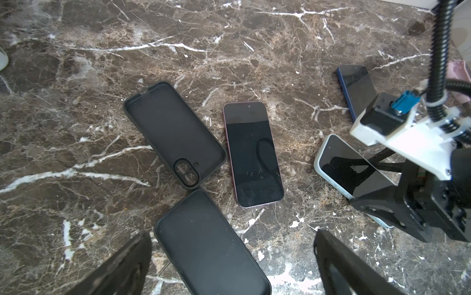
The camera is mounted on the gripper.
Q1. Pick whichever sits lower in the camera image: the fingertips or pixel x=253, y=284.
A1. Pixel x=253, y=284 is lower in the camera image.

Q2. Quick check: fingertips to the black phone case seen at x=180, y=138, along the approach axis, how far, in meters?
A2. The black phone case seen at x=180, y=138: 0.15 meters.

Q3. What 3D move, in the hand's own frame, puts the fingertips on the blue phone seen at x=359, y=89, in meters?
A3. Move 0.25 meters right, 0.04 meters up and 0.27 meters forward.

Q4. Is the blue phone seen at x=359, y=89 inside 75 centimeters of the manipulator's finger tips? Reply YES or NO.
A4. YES

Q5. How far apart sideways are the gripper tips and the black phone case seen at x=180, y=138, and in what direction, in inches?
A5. Something like 3 inches left.

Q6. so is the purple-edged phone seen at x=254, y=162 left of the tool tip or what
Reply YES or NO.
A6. NO

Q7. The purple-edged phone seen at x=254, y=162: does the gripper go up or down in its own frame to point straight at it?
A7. The gripper should go down.

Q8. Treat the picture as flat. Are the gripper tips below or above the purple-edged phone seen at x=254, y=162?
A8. In the picture, the gripper tips are below the purple-edged phone seen at x=254, y=162.

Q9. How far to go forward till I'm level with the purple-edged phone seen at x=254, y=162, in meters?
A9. That'd be 0.14 meters.

